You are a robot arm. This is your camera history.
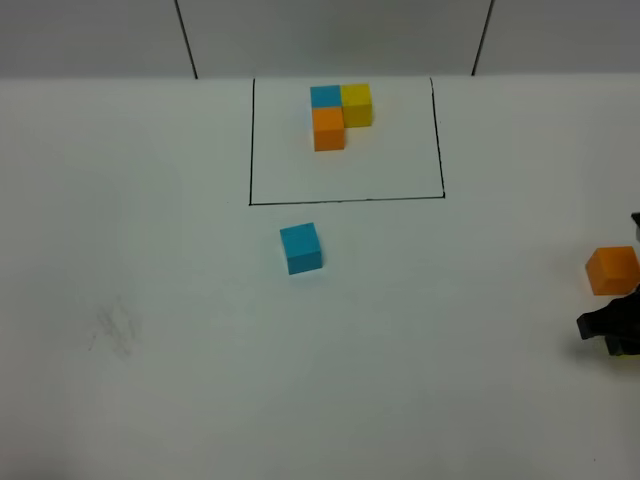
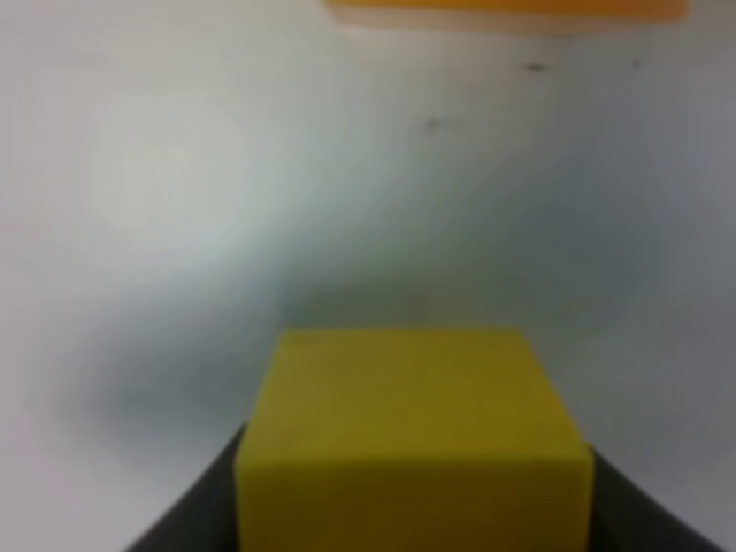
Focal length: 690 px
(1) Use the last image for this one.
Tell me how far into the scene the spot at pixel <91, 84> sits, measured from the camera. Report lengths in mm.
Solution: roughly 106 mm
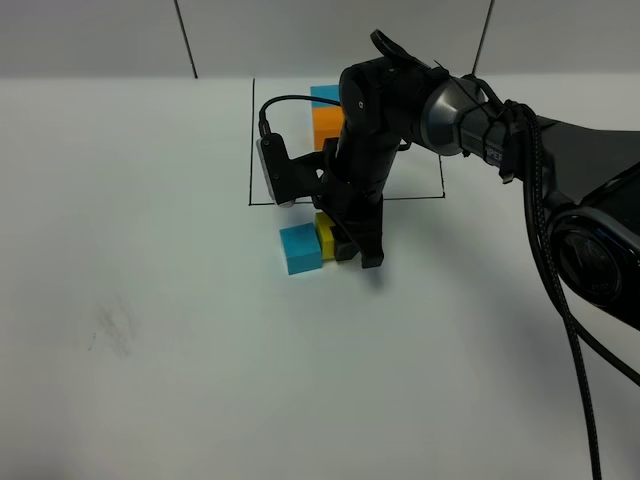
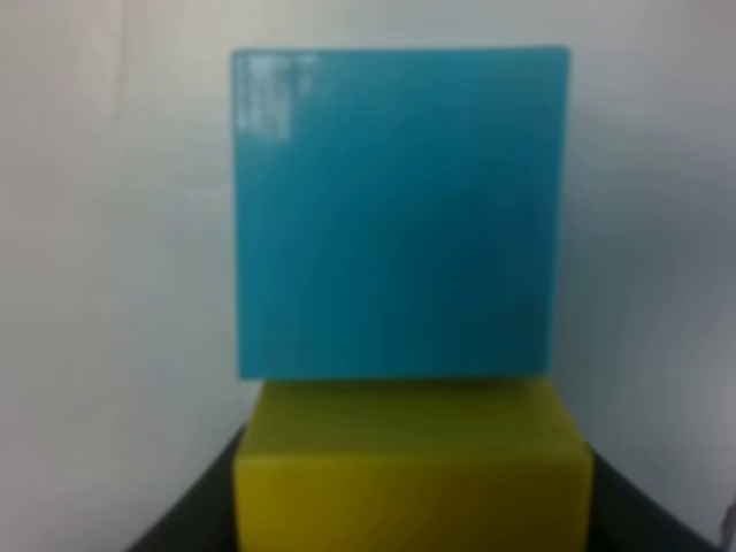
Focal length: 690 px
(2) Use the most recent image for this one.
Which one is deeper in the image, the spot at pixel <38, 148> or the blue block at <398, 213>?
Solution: the spot at pixel <38, 148>
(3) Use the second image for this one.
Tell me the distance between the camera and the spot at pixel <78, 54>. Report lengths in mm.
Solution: roughly 105 mm
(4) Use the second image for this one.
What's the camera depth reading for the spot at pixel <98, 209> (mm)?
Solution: roughly 112 mm
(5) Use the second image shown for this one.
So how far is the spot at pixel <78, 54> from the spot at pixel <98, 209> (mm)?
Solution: roughly 24 mm
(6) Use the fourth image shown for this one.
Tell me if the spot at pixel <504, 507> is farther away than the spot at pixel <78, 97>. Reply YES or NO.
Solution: NO
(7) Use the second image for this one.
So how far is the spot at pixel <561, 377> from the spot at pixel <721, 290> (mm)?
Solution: roughly 30 mm
